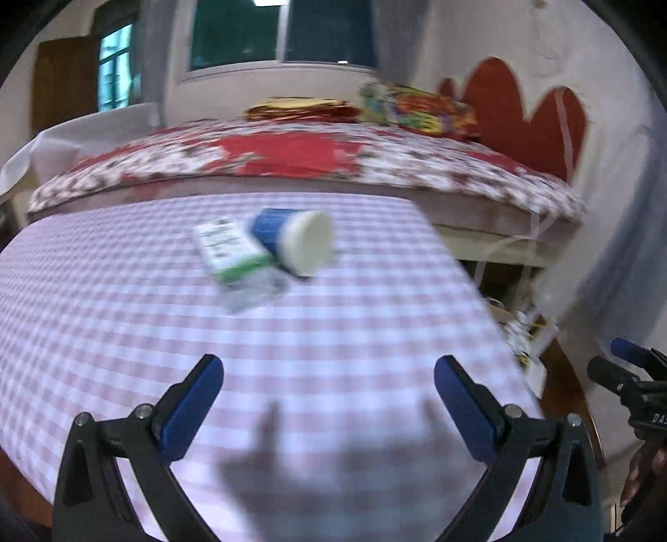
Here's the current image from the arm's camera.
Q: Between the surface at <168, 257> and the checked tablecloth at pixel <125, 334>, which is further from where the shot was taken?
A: The surface at <168, 257>
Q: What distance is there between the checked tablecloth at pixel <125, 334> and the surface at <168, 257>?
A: 131mm
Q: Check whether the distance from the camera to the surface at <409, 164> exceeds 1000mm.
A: No
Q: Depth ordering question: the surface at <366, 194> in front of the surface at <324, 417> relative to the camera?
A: No
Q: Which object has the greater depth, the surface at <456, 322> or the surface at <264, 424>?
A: The surface at <456, 322>
